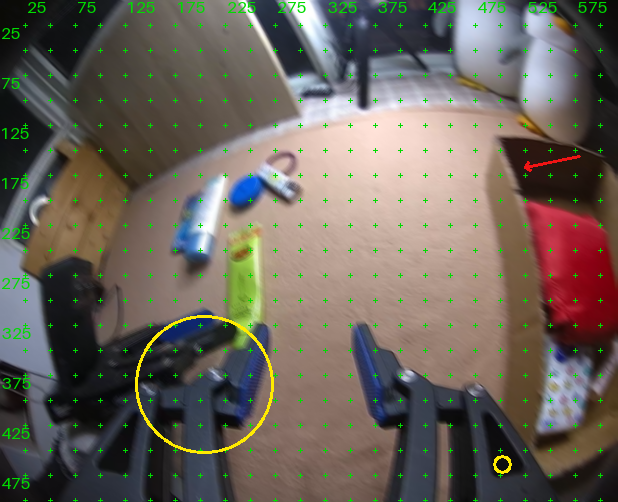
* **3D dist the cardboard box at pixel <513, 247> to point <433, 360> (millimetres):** 109
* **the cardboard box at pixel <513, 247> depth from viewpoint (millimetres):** 133
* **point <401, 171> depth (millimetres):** 233
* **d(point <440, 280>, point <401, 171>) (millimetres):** 129
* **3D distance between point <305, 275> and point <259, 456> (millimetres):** 191
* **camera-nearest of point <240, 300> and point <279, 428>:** point <279, 428>
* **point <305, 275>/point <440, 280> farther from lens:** point <305, 275>
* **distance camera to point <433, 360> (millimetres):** 159
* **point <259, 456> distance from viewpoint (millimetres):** 176
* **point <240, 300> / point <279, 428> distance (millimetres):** 132
